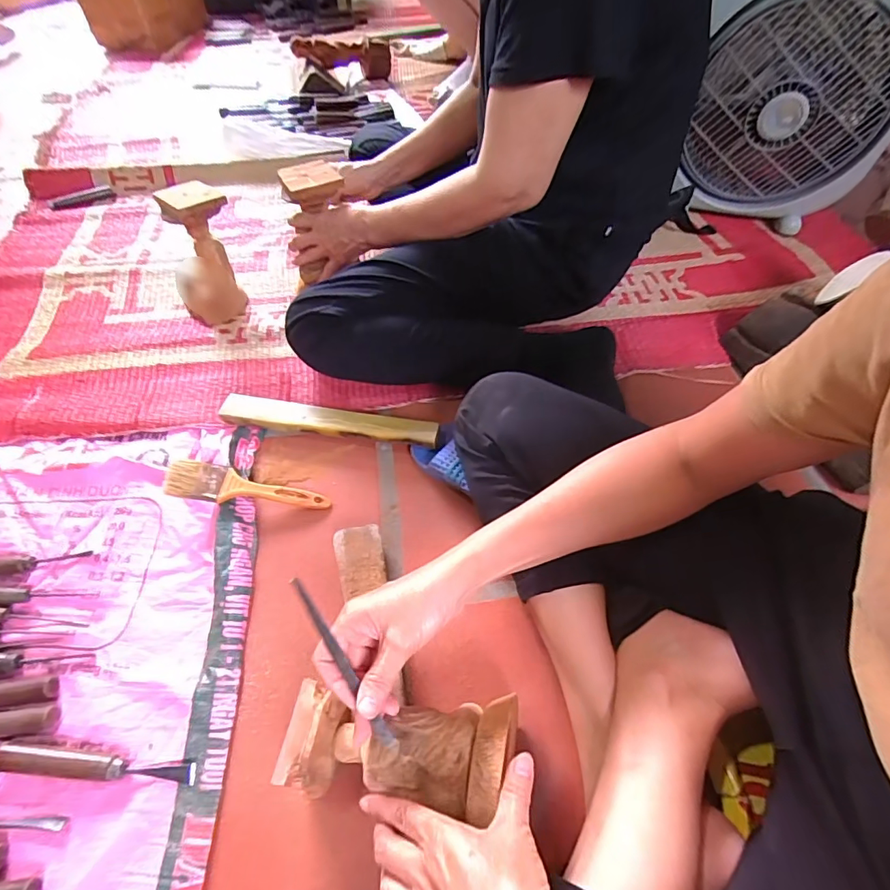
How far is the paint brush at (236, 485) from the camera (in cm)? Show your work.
Edge pixels: (165, 475), (331, 503)
Real size parallel to the image plane ≈ 19.7 cm
Size in the image = sqrt((331 - 165)^2 + (503 - 475)^2) = 168 px
Focal length ≈ 490 px
Depth = focal length * real size / size in the image = 490 * 19.7 / 168 = 57.5 cm
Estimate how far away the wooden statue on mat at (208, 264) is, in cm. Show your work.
Edge pixels: (184, 183), (222, 327)
Real size parallel to the image plane ≈ 22.3 cm
Size in the image = sqrt((222 - 184)^2 + (327 - 183)^2) = 149 px
Depth = focal length * real size / size in the image = 490 * 22.3 / 149 = 73.3 cm
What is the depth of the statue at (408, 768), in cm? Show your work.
Edge pixels: (290, 720), (509, 761)
Real size parallel to the image plane ≈ 17.6 cm
Size in the image = sqrt((509 - 290)^2 + (761 - 720)^2) = 223 px
Depth = focal length * real size / size in the image = 490 * 17.6 / 223 = 38.7 cm
